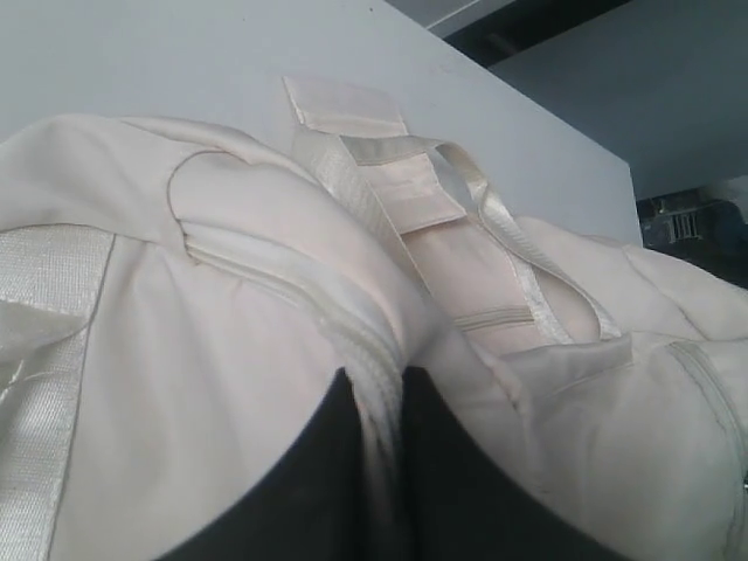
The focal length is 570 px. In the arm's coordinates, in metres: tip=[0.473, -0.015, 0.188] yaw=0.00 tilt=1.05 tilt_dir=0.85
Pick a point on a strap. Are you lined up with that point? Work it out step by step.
Strap: pixel (53, 268)
Going straight down, the gripper lands at: (78, 433)
Offset right in the image ≈ -0.016 m
Offset up in the image ≈ 0.060 m
Image right, in the arm's axes = (cos(yaw), sin(yaw)) = (cos(0.00), sin(0.00)) = (1.000, 0.000)
Image up, in the arm's axes = (-sin(yaw), cos(yaw)) = (0.000, 1.000)
Move = offset right · image right + offset up · image up = -0.016 · (1.000, 0.000) + 0.060 · (0.000, 1.000) = (-0.016, 0.060) m
New position = tip + move = (0.473, -0.015) + (-0.016, 0.060) = (0.457, 0.045) m
Distance to move = √((-0.016)² + 0.060²) = 0.062 m
Lined up (within 0.02 m)? 0.062 ≥ 0.02, so no
